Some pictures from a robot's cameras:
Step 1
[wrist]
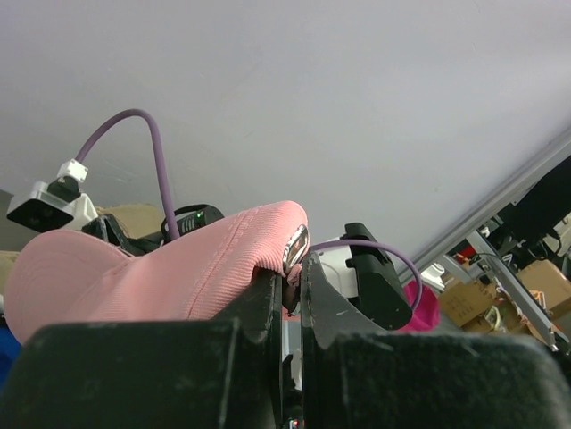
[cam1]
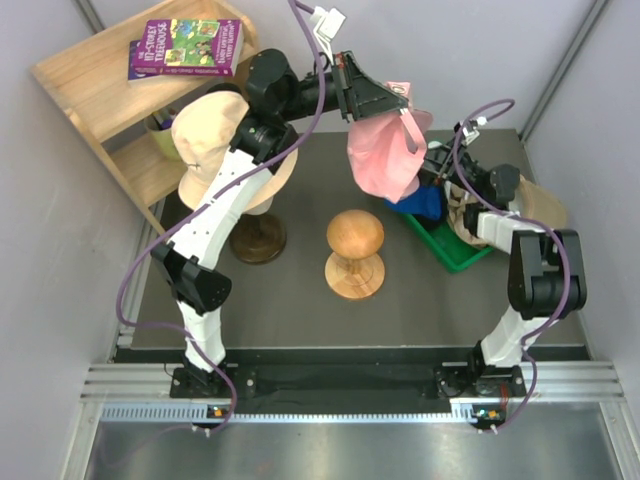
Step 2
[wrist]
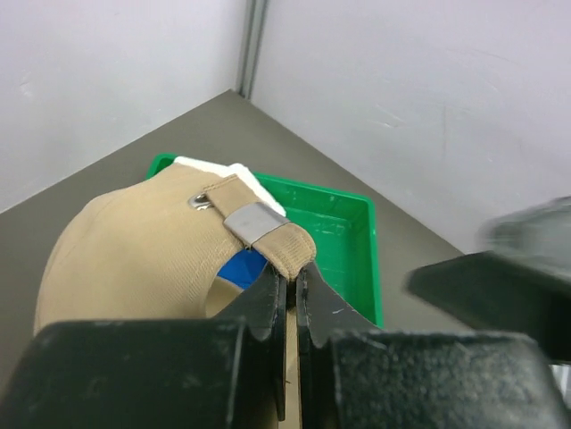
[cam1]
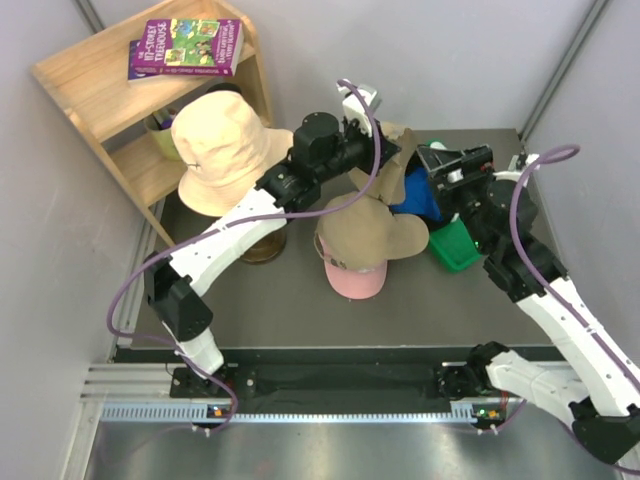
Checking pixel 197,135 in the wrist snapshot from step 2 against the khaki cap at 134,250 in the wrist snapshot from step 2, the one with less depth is the khaki cap at 134,250 in the wrist snapshot from step 2.
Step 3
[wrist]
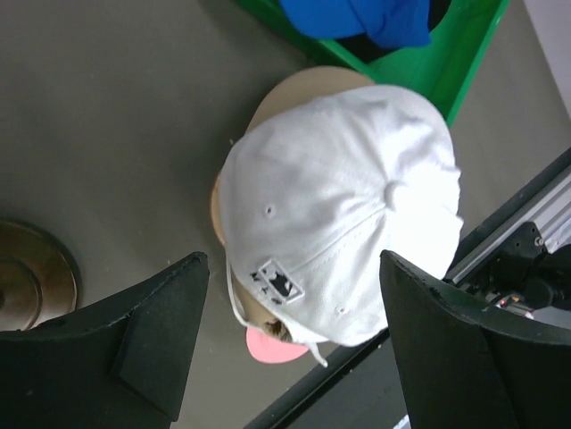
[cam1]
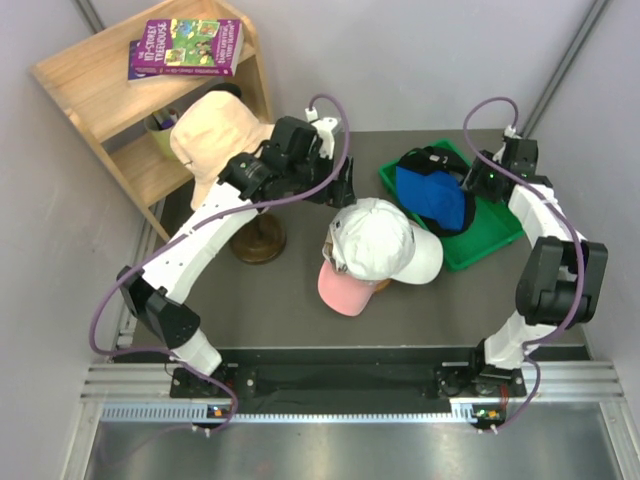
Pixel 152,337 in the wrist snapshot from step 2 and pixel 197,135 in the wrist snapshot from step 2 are 0.69 m apart.
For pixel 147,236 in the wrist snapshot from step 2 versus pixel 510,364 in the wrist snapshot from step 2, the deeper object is pixel 147,236 in the wrist snapshot from step 2.
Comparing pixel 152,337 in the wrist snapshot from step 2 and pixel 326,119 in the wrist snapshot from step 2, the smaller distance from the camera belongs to pixel 152,337 in the wrist snapshot from step 2.
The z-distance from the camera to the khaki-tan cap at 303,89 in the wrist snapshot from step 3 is 0.35 m.
